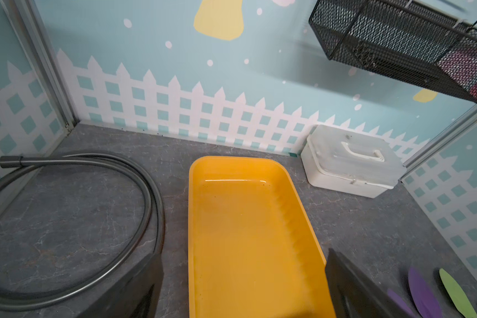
- hand lateral shift for the coiled hose: 289 millimeters to the left
- wrist cam up-down from the tool axis to the coiled hose: 189 millimeters down
- axial distance tip to the coiled hose: 84 millimeters
